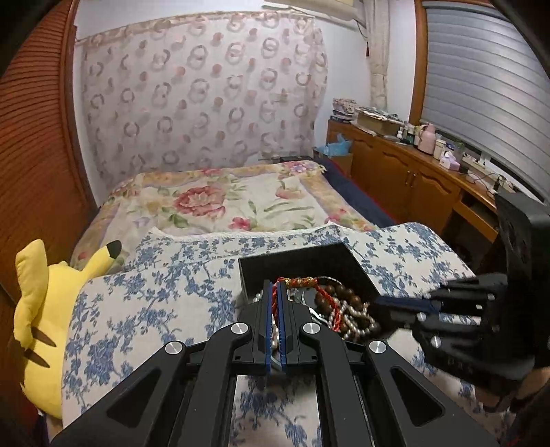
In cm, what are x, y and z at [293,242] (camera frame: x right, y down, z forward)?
(6.5, 2.8, 72.1)

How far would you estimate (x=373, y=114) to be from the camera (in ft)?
4.525

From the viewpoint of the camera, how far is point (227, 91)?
1521mm

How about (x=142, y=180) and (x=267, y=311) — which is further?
(x=142, y=180)

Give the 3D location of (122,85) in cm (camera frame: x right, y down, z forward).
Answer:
(-129.8, -126.7, 110.7)

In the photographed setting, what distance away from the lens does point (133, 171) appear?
1.621 m

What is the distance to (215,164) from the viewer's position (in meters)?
1.913

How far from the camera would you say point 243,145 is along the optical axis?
1.891 metres

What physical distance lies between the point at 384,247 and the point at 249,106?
183.4cm

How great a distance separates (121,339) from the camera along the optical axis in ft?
0.592

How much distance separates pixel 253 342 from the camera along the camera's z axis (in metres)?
0.076

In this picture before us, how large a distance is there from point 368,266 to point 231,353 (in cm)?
28.0

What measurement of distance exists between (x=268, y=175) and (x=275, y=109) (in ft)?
3.222

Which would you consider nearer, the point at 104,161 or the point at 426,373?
the point at 426,373

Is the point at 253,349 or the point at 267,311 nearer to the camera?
the point at 253,349

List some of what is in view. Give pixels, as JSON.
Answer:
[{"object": "yellow plush", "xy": [41, 309]}]

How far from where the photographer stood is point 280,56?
4.686 ft

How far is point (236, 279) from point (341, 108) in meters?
2.191
